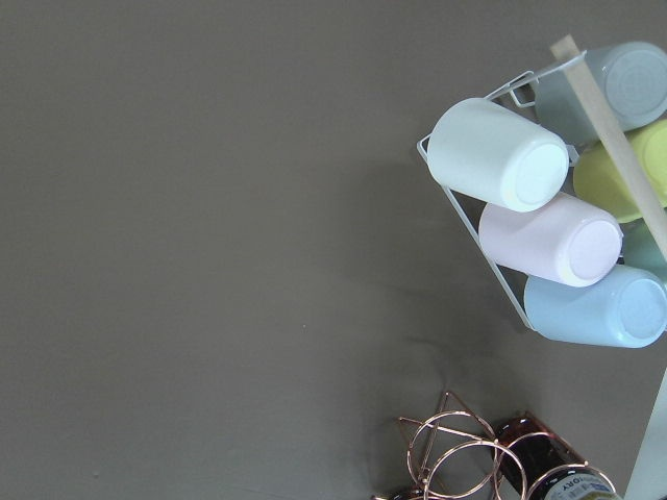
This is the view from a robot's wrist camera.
**Question:** Along the viewing direction, how far away is the spot at pixel (x=351, y=190) in metres? Roughly is fine.
**Answer:** approximately 0.47 m

**Question:** Find the distance between the spot at pixel (x=420, y=306) and the spot at pixel (x=181, y=102). Report lengths in metres. Roughly is fine.
**Answer:** approximately 0.30 m

**Question:** What distance is there between the spot at pixel (x=229, y=33) and the spot at pixel (x=517, y=481) in metres? Roughly is fine.
**Answer:** approximately 0.50 m

**Question:** At what distance from the camera does the spot at pixel (x=170, y=101) appear in metres? Roughly is fine.
**Answer:** approximately 0.45 m

**Question:** camera to the spot at pixel (x=202, y=459) distance pls
Report lengths in metres. Roughly is fine.
**Answer:** approximately 0.48 m

**Question:** Depth of the spot at pixel (x=181, y=102) from the viewer in metres? Roughly is fine.
**Answer:** approximately 0.45 m

